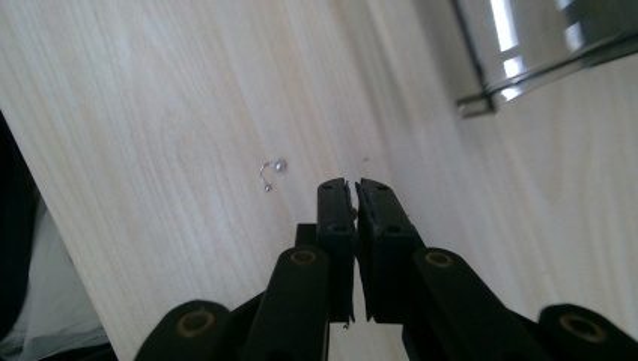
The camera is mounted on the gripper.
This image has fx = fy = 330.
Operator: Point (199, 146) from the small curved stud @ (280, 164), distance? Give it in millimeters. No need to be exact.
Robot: Around 39 millimetres
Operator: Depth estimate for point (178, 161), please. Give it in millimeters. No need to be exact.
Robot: Around 155 millimetres
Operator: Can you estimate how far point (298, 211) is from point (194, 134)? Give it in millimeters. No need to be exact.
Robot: Around 62 millimetres
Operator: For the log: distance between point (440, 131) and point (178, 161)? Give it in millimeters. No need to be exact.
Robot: Around 128 millimetres
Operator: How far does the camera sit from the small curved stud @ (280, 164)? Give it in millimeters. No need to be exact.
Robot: Around 157 millimetres
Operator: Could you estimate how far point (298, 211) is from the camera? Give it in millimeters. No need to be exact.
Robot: Around 162 millimetres
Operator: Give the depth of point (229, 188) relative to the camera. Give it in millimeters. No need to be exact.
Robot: Around 158 millimetres
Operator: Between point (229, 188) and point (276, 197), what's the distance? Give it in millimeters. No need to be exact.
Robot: Around 23 millimetres
